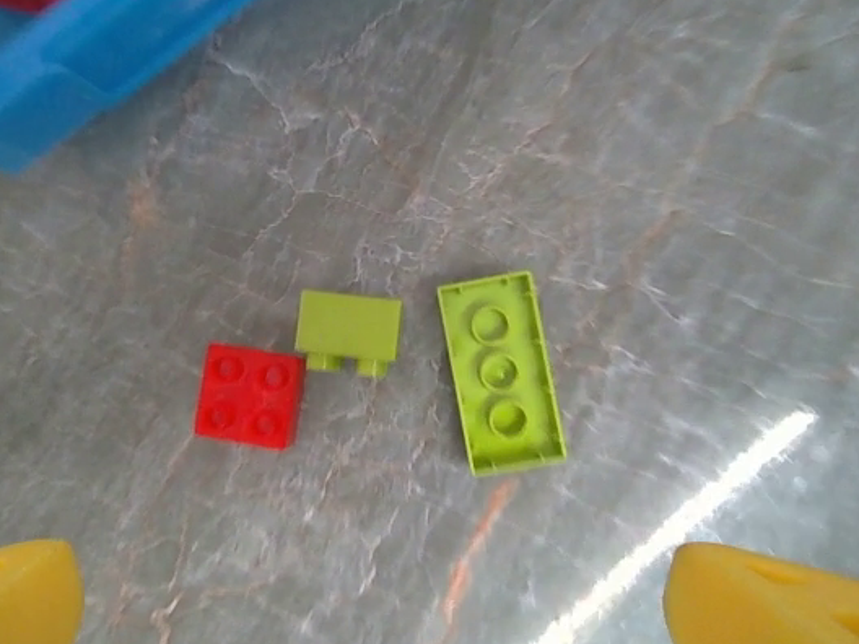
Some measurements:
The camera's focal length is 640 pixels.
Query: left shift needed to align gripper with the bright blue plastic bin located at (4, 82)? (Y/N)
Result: Y.
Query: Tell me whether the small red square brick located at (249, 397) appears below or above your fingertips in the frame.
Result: Above.
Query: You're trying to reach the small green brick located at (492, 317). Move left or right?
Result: Right.
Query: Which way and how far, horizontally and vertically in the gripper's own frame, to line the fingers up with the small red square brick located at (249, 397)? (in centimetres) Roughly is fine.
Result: Left 4 cm; down 4 cm.
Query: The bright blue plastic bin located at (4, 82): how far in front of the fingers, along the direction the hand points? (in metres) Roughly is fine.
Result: 0.13 m.
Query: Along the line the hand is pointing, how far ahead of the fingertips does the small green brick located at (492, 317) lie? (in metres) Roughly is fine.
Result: 0.13 m.
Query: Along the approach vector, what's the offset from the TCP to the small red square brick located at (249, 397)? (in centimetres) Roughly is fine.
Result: 11 cm.
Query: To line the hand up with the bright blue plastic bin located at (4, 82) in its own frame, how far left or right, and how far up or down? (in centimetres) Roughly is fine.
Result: Left 11 cm; up 6 cm.
